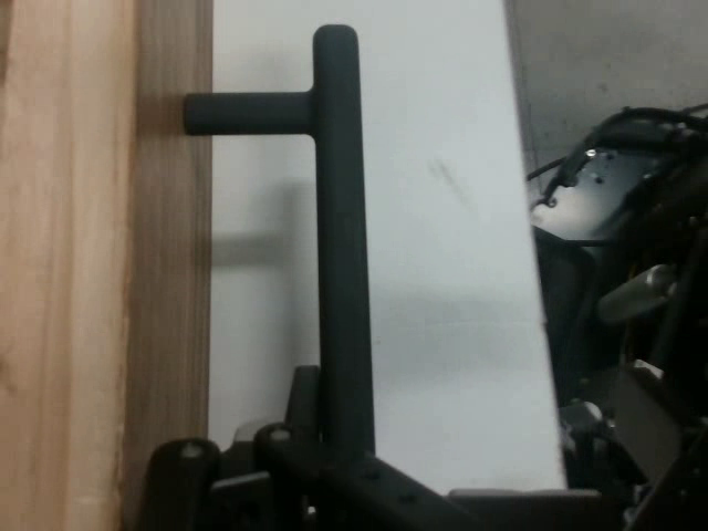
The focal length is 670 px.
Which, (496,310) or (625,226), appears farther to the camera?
(625,226)

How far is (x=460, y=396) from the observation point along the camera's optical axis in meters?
0.272

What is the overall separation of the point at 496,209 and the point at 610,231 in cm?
49.9

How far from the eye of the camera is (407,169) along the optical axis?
0.969 ft

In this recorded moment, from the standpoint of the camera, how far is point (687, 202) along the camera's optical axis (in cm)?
63.1

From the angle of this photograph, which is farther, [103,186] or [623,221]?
[623,221]

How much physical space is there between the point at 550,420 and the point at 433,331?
58 mm

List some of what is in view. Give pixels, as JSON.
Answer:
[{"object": "handle", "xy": [341, 221]}]

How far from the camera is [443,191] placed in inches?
11.55

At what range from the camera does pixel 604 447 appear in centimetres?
65.1

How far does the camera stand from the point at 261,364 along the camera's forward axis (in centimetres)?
27.3

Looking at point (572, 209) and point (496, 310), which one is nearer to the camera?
point (496, 310)

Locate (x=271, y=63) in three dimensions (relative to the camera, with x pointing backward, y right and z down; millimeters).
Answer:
(-305, -38, -91)

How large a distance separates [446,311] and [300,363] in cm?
6.5

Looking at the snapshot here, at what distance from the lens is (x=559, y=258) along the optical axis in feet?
2.406

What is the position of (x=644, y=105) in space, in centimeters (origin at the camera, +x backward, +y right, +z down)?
(-93.8, 40.2, -22.1)

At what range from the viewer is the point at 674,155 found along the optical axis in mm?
750

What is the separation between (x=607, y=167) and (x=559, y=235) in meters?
0.098
